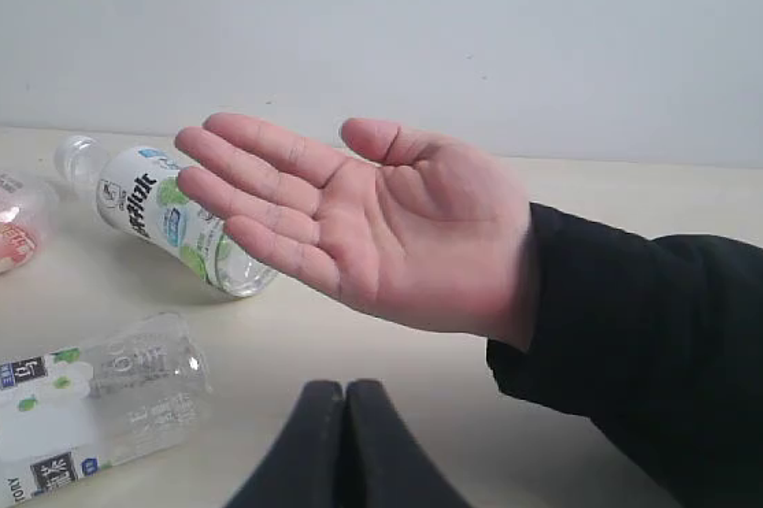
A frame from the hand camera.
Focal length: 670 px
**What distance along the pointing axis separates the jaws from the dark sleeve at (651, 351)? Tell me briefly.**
Approximately 4.3 inches.

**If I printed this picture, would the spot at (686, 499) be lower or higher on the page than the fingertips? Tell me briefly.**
In the picture, the spot at (686, 499) appears lower than the fingertips.

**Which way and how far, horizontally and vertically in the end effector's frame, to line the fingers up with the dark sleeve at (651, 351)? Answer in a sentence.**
The alignment correction needed for the dark sleeve at (651, 351) in the end effector's frame is 4.3 inches right and 1.8 inches down.

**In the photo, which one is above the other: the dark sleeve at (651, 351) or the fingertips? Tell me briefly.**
In the photo, the dark sleeve at (651, 351) is above the fingertips.

